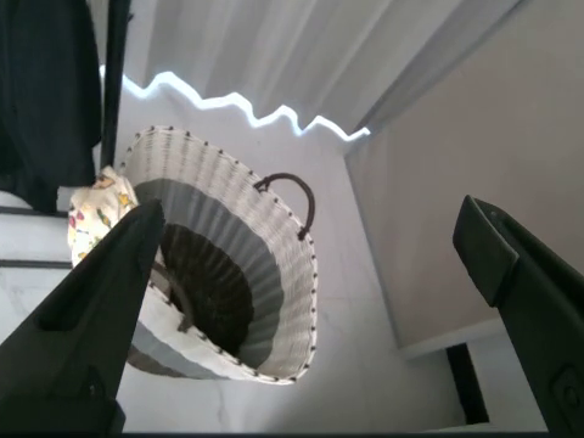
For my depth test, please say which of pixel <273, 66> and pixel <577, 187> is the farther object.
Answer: Pixel <273, 66>
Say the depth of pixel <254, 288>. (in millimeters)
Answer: Approx. 945 mm
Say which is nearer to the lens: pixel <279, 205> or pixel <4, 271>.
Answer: Pixel <279, 205>
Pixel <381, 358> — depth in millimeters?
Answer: Approx. 1227 mm
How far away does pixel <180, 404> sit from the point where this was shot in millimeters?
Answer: Approx. 918 mm
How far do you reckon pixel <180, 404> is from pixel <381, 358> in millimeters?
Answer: Approx. 623 mm
